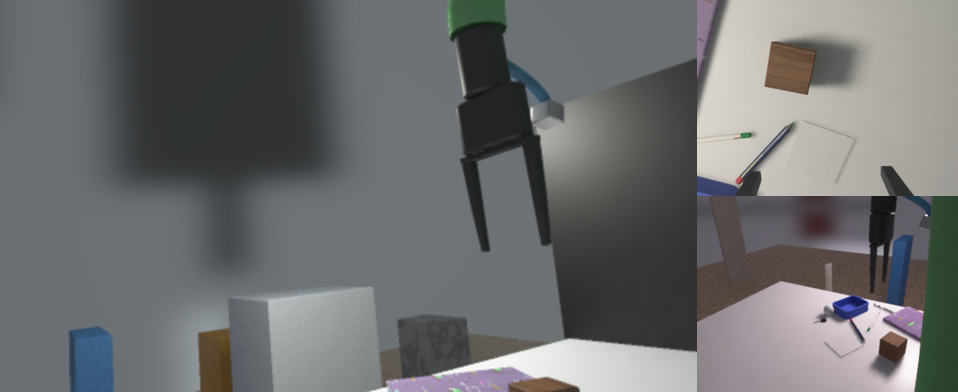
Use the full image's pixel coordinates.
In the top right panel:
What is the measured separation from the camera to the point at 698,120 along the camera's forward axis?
351mm

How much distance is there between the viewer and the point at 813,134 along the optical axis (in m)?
0.37

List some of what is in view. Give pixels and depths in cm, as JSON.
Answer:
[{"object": "pen", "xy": [764, 153], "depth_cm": 36.0}, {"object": "block", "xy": [790, 67], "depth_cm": 29.0}]

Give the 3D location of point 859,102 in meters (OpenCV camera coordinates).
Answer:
(0.047, 0.007, 0.363)

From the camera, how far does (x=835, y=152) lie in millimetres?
377

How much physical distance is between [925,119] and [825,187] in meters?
0.19

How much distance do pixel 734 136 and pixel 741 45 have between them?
131mm

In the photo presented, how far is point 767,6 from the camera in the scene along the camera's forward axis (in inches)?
12.68

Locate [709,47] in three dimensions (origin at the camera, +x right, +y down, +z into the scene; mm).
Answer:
(-160, -68, 328)

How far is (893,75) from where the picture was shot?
0.36m

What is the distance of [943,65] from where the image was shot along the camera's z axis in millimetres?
359

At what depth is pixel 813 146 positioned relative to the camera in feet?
1.22

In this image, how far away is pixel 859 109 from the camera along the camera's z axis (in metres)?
0.37
